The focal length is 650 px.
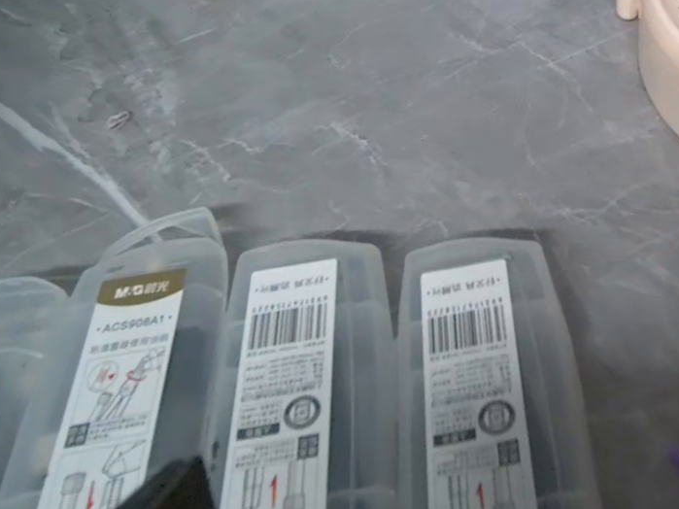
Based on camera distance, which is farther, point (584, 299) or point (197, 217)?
point (197, 217)

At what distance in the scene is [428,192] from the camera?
0.727 ft

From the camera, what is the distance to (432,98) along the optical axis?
242 mm

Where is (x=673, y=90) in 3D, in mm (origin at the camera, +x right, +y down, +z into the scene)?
(108, -48, 189)

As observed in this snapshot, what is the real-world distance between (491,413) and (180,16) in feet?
0.720

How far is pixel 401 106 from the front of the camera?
0.801 feet

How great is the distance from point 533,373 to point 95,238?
157 mm

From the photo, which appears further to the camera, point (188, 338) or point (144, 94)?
point (144, 94)

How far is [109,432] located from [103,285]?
42 mm

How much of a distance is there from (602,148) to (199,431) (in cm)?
14.4

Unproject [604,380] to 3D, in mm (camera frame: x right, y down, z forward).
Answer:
(73, 32, 175)

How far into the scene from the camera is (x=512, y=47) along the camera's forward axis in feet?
0.801

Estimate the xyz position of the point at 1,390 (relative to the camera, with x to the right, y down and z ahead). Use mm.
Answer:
(-85, 30, 212)

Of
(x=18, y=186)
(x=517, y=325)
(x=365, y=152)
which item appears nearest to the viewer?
(x=517, y=325)

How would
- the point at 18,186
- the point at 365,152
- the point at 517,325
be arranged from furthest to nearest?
the point at 18,186 > the point at 365,152 > the point at 517,325

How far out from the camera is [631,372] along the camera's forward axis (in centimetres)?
17.3

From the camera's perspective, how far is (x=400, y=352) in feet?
0.637

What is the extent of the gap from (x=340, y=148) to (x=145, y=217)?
2.73 inches

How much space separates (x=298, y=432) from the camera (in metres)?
0.182

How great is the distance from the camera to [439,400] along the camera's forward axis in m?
0.180

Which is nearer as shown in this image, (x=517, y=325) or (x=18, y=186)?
(x=517, y=325)

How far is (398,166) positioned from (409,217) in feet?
0.068

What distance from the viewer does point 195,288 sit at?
0.213 meters
